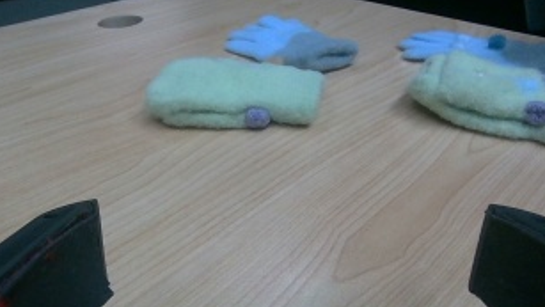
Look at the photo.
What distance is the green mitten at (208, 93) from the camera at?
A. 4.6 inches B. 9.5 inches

B

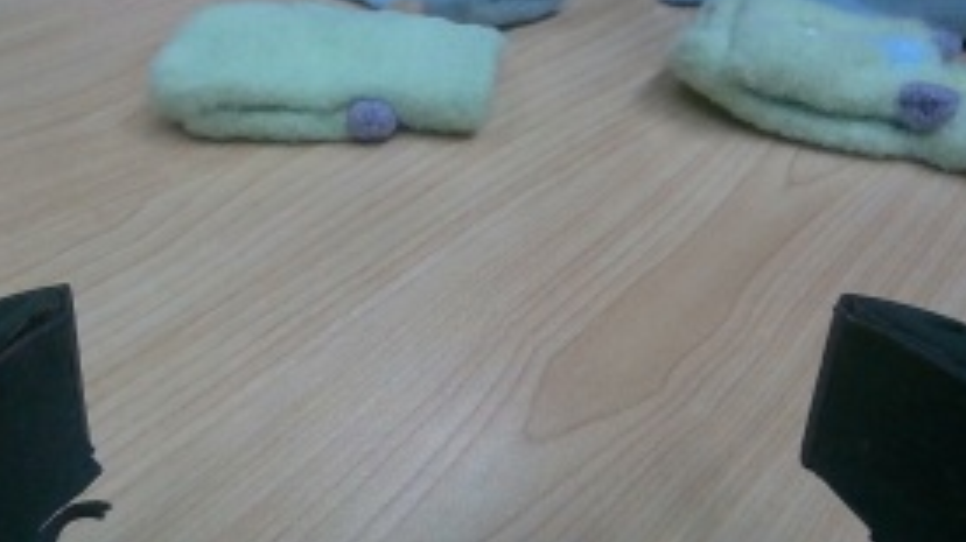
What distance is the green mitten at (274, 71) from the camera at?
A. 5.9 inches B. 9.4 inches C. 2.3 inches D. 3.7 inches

B

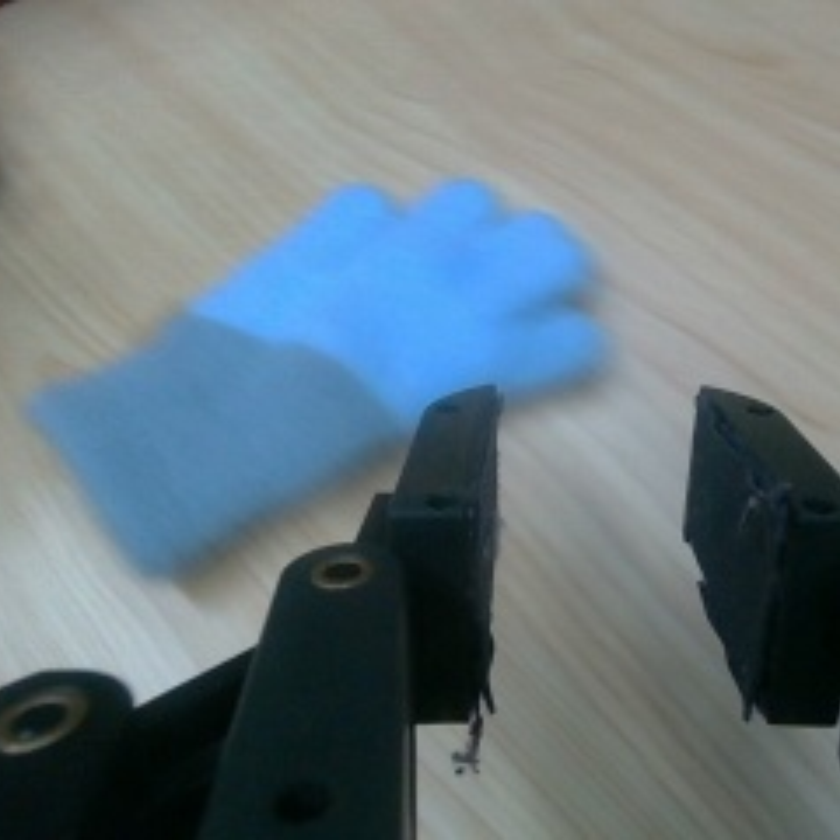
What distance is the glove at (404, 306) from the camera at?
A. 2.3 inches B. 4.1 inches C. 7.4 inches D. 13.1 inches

C

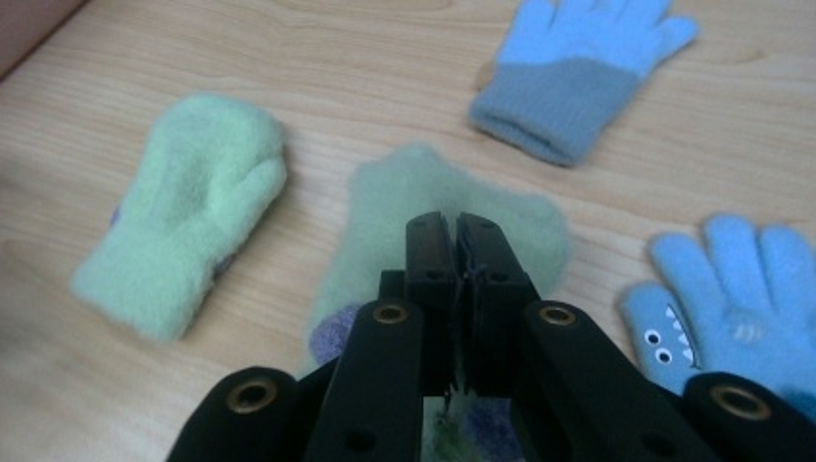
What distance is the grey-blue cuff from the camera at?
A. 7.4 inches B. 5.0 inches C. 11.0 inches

A

